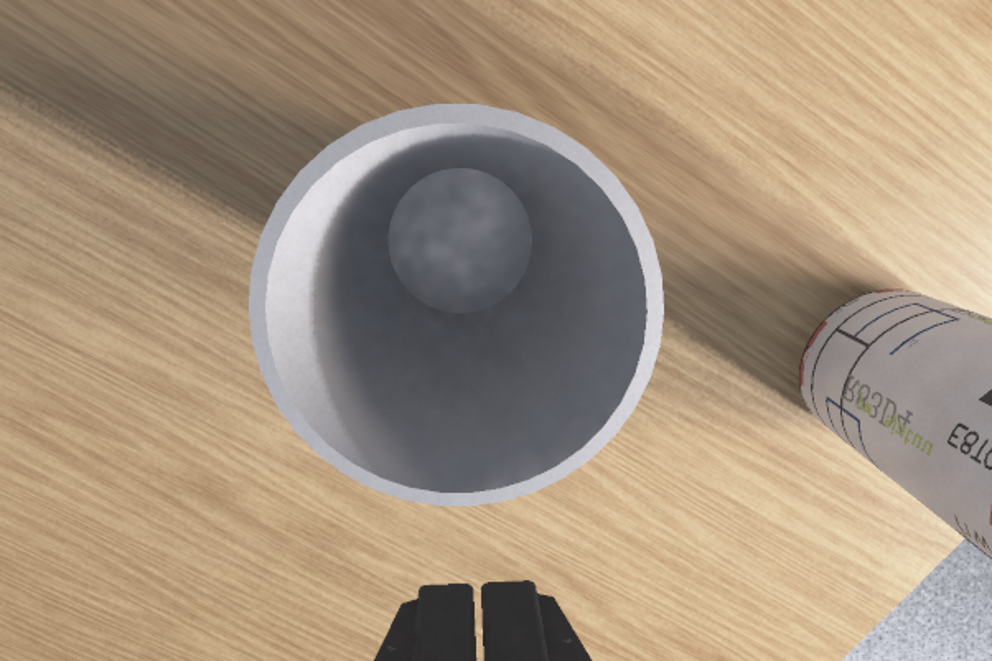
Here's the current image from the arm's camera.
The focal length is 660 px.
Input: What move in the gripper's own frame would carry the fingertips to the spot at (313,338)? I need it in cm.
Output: Left: 3.3 cm; up: 0.8 cm; forward: 7.4 cm.
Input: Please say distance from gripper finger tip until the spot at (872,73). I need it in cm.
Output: 21.0 cm.
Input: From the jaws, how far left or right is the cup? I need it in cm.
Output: Left: 0.3 cm.
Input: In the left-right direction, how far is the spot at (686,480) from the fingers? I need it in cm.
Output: Right: 8.3 cm.
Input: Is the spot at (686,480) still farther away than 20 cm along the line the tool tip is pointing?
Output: No.
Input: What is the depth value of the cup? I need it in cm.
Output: 21.9 cm.
